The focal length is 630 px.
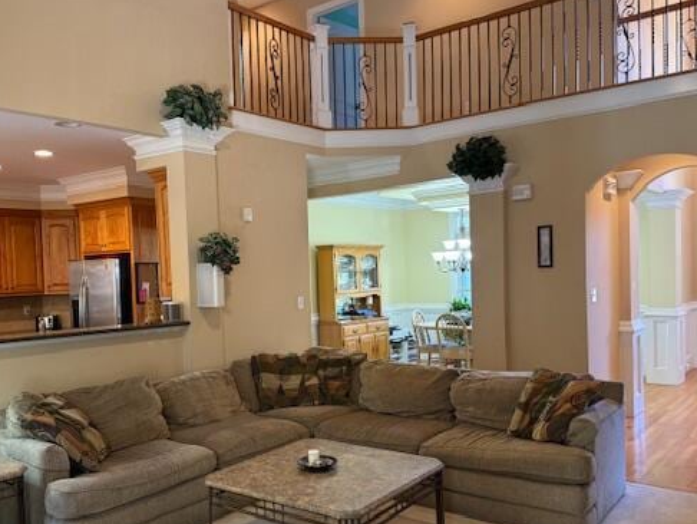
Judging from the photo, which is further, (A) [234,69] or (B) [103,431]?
(A) [234,69]

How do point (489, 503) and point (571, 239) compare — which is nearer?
point (489, 503)

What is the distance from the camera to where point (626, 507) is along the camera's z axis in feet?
13.1

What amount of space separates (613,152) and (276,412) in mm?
3512

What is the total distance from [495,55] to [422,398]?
4.44m

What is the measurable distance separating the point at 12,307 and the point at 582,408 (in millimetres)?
6594

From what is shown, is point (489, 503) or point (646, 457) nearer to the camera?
point (489, 503)

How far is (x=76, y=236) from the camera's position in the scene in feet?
24.7

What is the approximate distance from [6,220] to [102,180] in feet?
4.58

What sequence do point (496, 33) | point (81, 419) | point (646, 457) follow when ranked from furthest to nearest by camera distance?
point (496, 33)
point (646, 457)
point (81, 419)

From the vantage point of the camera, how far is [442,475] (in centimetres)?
352

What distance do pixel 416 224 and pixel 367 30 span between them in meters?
3.66

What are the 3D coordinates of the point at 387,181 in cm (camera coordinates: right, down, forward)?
(41, -85, 683)

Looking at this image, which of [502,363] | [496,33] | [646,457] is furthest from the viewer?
[496,33]

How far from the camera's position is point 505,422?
4.17m

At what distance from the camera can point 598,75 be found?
6.54 metres

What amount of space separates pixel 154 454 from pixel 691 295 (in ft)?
27.3

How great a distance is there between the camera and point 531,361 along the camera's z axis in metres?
5.91

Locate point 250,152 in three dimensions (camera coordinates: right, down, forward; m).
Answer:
(-0.89, -0.98, 5.70)

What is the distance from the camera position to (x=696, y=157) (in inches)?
208

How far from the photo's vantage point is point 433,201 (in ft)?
29.5

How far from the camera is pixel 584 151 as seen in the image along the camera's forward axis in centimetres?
563

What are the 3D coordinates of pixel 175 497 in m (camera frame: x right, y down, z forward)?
(-1.01, 1.37, 3.58)
